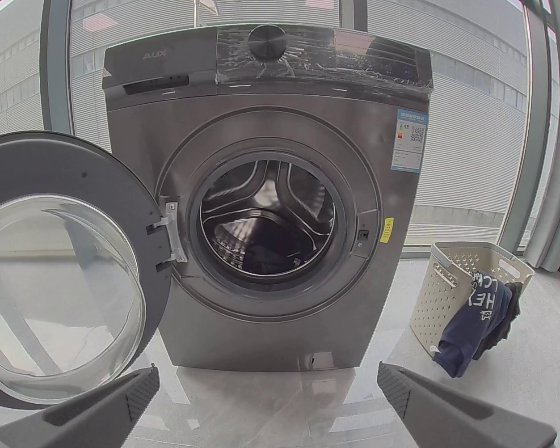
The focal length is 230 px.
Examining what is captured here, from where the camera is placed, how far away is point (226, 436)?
430mm

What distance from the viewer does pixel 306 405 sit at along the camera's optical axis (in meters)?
0.528

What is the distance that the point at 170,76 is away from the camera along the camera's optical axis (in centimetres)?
32.5

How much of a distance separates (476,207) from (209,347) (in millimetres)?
1860

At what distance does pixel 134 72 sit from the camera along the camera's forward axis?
0.314 m

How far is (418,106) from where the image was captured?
1.216ft

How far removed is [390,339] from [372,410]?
315mm

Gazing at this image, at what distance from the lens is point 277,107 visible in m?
0.367

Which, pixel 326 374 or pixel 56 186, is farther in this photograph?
pixel 326 374

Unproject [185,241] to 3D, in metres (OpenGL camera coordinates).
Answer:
(-0.193, -0.034, -0.453)

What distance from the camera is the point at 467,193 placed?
1.345m

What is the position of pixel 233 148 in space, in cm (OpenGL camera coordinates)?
(-8.0, 13.4, -39.6)

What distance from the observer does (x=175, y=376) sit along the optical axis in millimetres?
578

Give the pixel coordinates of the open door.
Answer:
(36, 268)

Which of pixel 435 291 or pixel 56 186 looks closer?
pixel 56 186

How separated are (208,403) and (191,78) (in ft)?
2.493

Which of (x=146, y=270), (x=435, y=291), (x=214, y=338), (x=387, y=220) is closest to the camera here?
(x=146, y=270)

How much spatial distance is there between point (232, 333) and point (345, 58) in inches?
24.86
